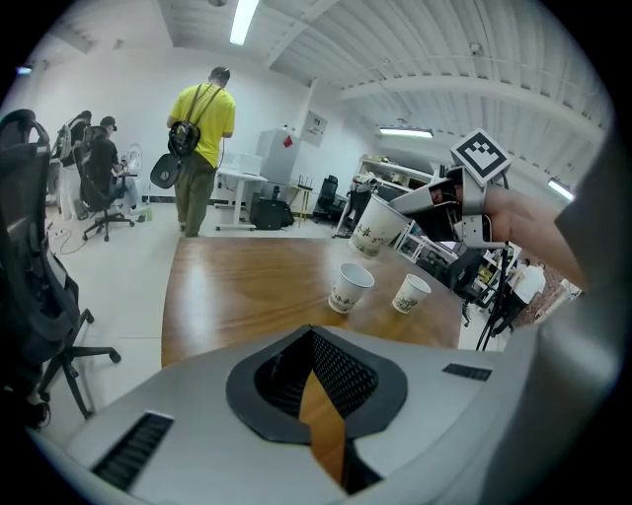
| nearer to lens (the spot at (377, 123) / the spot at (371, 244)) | spot at (371, 244) |
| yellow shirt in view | YES. |
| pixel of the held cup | (378, 224) |
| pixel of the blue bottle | Not in frame. |
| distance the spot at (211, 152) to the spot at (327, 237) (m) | 2.25 |
